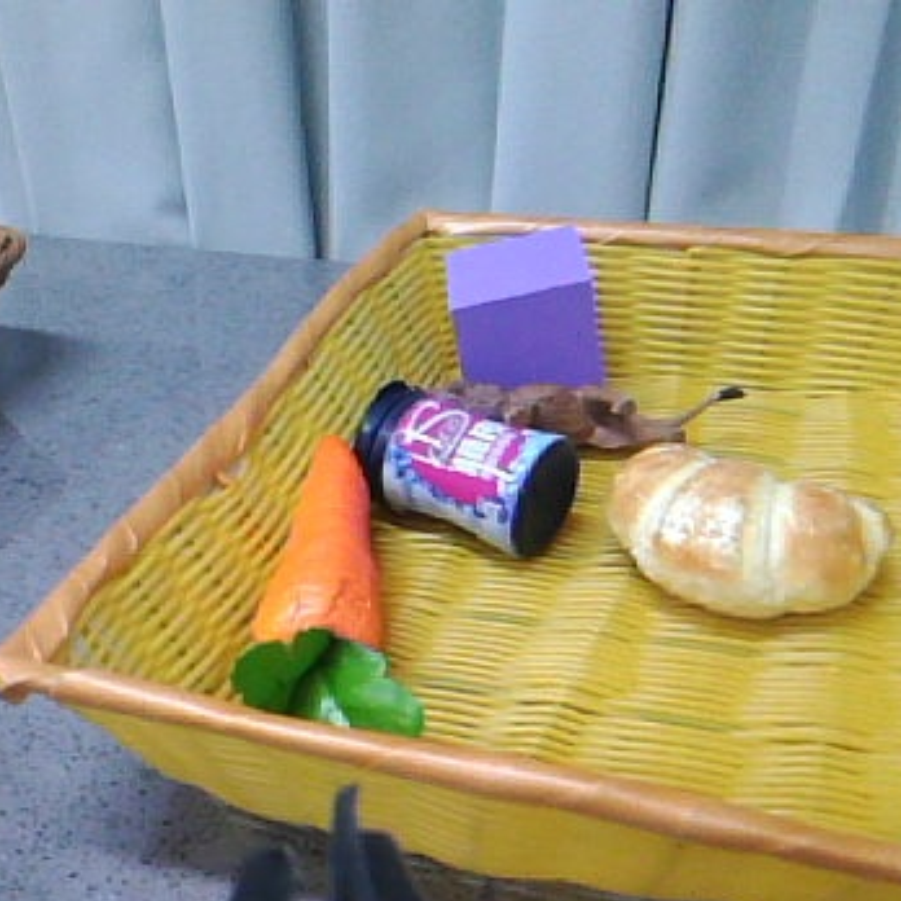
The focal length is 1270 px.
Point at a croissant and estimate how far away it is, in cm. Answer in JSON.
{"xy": [749, 529], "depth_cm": 42.4}
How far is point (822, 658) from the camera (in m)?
0.429
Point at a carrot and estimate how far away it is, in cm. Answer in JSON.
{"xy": [319, 557], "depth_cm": 41.6}
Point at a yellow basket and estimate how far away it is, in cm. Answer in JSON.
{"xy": [568, 775], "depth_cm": 29.1}
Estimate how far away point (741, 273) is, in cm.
57.9
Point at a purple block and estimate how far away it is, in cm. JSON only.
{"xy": [526, 306], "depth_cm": 53.2}
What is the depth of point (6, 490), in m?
0.569
